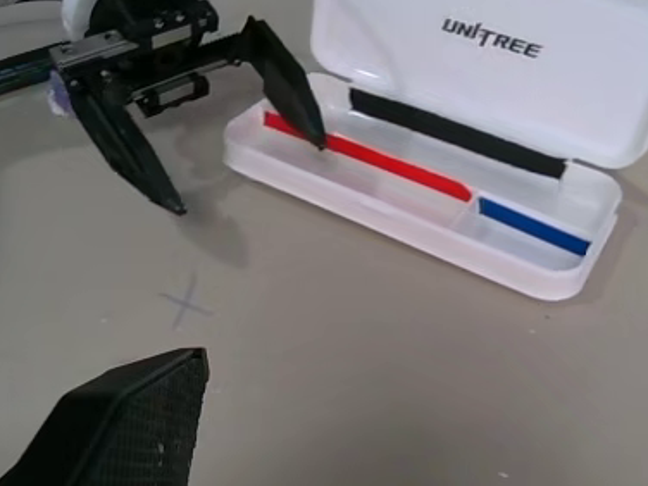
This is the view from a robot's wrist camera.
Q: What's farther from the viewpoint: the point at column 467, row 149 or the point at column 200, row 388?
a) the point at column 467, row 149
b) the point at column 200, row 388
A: a)
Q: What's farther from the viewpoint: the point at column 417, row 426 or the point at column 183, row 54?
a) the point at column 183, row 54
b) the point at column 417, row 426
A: a)
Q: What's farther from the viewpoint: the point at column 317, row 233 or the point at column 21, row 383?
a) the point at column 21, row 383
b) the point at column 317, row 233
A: b)
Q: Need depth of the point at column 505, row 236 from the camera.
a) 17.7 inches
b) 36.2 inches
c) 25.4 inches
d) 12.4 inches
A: d)
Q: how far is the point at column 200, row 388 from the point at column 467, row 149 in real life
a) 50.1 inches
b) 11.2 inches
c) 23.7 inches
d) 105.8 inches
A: b)
